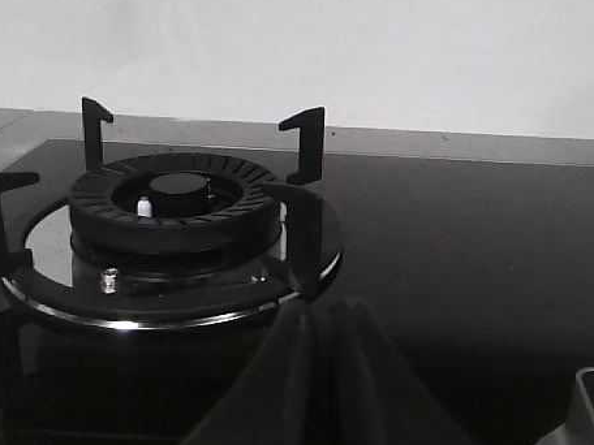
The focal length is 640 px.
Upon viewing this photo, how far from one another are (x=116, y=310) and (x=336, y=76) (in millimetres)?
368

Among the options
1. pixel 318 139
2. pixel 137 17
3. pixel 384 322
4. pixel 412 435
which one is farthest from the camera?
pixel 137 17

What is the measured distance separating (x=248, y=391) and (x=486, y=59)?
54.9 centimetres

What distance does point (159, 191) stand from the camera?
0.339m

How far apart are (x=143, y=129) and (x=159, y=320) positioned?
1.098 feet

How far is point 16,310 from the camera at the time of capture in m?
0.304

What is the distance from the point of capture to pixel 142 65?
60.5cm

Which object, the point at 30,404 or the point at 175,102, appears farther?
the point at 175,102

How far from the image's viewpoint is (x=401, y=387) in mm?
85

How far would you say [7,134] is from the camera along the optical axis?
0.564 m

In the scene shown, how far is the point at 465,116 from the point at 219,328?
391mm

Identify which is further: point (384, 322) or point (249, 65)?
point (249, 65)

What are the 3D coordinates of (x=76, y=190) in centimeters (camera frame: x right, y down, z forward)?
(-11.6, -1.7, 34.6)

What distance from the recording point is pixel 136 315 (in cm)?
28.7

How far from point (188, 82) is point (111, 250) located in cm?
32.6

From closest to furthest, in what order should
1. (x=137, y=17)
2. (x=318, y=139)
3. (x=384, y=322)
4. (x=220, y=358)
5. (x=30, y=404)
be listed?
1. (x=30, y=404)
2. (x=220, y=358)
3. (x=384, y=322)
4. (x=318, y=139)
5. (x=137, y=17)

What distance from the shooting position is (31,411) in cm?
24.5

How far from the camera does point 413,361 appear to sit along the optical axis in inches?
10.75

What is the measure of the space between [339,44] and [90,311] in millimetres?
375

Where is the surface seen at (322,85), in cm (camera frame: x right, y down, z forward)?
(2.4, -12.9, 59.5)

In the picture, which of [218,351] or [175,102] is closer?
[218,351]

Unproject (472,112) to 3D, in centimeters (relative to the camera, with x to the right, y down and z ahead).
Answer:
(16.6, -10.4, 59.5)

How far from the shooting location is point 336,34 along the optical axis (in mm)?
574
